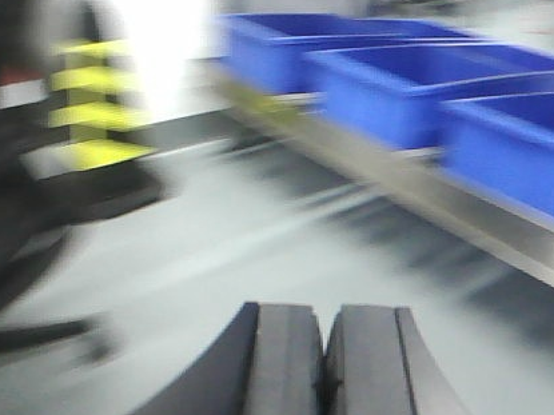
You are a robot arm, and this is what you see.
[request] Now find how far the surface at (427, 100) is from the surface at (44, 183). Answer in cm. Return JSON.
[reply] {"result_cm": 84}
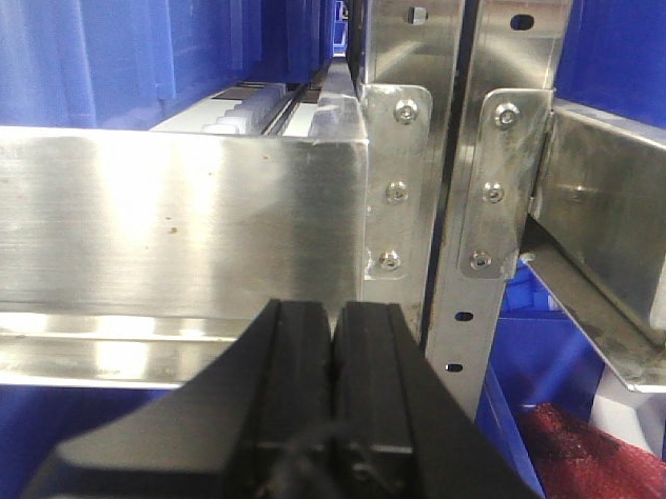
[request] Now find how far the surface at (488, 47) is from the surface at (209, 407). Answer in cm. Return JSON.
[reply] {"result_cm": 26}
